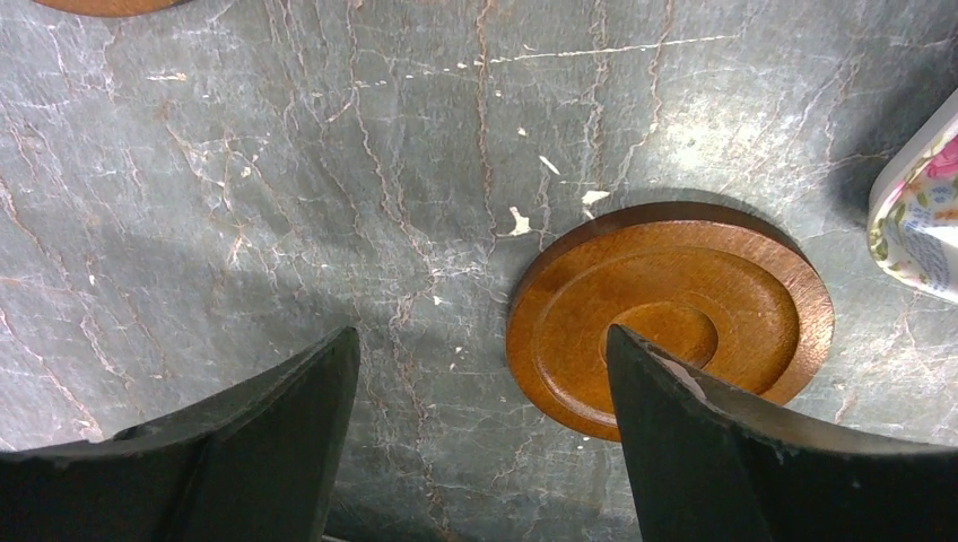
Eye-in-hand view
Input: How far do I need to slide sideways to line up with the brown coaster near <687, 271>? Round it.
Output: Right by 7 centimetres.
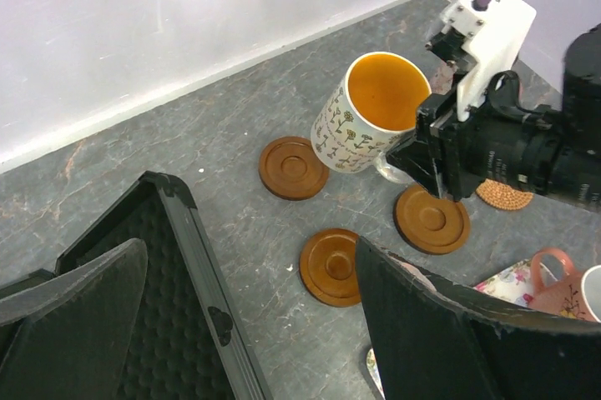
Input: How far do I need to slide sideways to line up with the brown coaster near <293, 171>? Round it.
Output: Right by 7 centimetres.
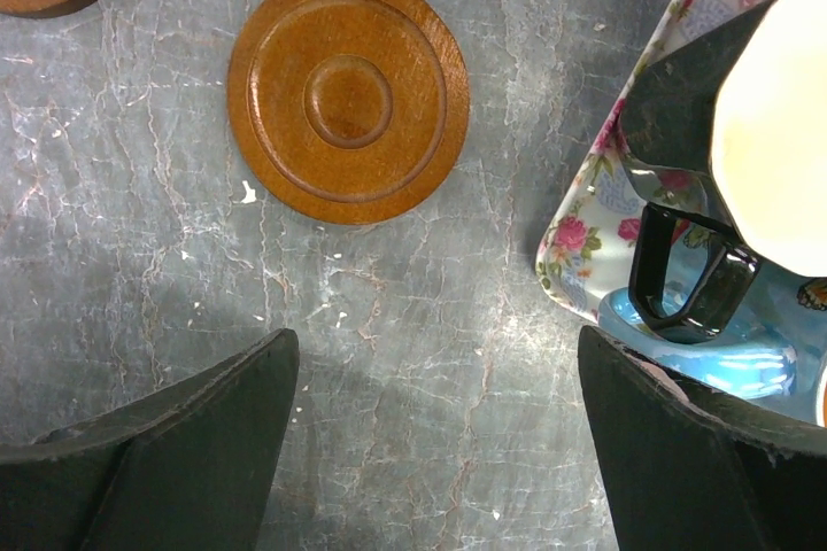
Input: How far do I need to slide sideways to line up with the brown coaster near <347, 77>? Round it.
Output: Left by 4 centimetres.
